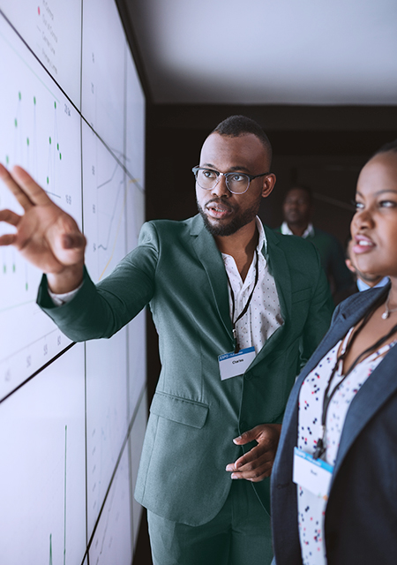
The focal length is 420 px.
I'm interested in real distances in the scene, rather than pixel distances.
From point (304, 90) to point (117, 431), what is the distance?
3.53 m

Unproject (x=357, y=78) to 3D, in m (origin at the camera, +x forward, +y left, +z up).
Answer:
(3.68, -1.41, 1.81)

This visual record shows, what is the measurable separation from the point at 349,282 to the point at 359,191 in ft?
10.4

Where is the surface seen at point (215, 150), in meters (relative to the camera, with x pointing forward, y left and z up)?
(1.38, -0.06, 0.44)

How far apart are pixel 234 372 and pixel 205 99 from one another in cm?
368

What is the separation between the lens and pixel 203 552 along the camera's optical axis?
4.20ft

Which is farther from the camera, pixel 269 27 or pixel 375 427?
pixel 269 27

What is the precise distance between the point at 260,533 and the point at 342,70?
353 cm

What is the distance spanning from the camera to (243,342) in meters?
1.34

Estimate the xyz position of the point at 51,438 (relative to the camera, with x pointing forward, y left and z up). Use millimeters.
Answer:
(1111, 393, -417)

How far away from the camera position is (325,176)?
632cm

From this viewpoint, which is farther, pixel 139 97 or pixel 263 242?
pixel 139 97

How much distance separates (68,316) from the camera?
84cm

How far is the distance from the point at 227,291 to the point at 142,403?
238 centimetres

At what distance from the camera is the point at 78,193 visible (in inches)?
54.6

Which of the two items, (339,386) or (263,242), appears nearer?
(339,386)

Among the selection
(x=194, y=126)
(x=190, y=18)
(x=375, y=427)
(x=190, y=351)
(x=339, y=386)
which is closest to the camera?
(x=375, y=427)

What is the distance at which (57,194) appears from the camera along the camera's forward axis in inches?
46.2

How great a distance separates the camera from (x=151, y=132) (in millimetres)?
4379

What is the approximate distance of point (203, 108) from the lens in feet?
14.4

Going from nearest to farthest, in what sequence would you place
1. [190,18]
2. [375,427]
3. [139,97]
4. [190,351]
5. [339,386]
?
[375,427] < [339,386] < [190,351] < [190,18] < [139,97]

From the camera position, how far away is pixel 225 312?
4.17ft

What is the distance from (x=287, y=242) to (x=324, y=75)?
2.78 meters
